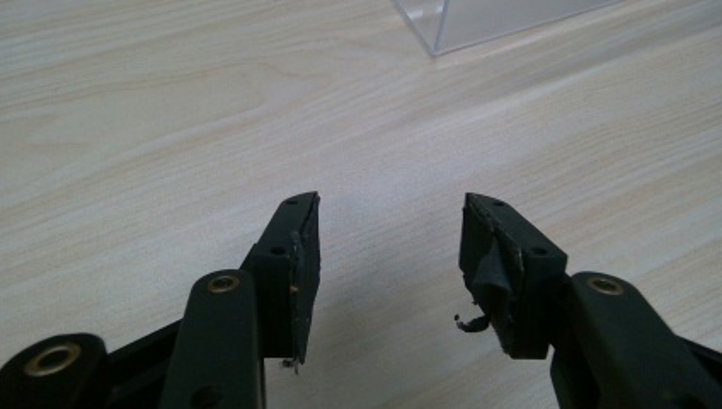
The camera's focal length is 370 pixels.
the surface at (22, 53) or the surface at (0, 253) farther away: the surface at (22, 53)
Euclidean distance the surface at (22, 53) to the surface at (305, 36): 0.135 meters
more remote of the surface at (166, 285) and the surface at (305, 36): the surface at (305, 36)
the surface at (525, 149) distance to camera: 0.154 meters
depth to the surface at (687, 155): 0.153 meters
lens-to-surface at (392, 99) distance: 0.165 meters
